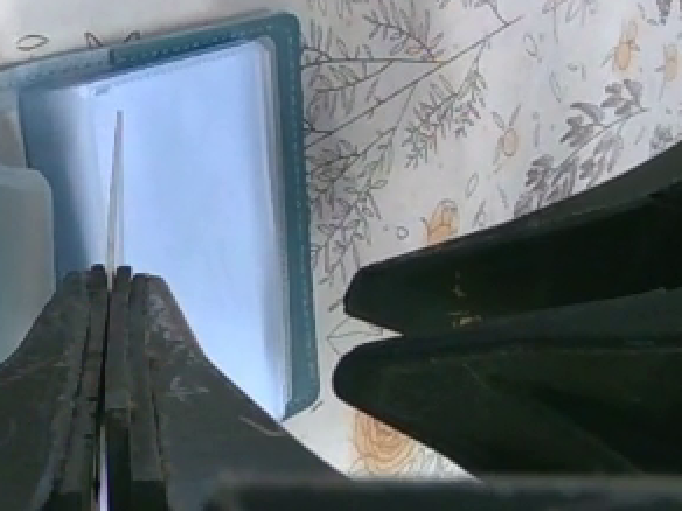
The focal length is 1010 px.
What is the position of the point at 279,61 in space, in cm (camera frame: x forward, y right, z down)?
(23.7, -1.5, -4.6)

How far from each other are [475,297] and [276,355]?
0.164 ft

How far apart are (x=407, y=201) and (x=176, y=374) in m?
0.211

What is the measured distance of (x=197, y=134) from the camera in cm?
21.5

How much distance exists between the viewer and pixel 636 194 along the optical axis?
0.800 feet

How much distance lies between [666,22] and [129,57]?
11.77 inches

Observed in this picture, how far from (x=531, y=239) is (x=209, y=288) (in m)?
0.077

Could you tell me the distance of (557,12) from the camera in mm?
362

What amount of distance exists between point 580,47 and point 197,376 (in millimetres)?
310

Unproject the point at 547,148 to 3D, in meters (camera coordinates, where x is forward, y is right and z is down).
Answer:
(0.373, 0.070, -0.039)

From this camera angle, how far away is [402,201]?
0.305 m

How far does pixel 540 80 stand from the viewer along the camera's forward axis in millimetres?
361

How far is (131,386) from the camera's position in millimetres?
96

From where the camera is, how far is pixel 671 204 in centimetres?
24.1

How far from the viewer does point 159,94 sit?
202mm

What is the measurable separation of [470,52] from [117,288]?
214mm

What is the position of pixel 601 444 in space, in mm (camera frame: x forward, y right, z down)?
(224, 51, 38)

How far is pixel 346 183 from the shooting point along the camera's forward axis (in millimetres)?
281
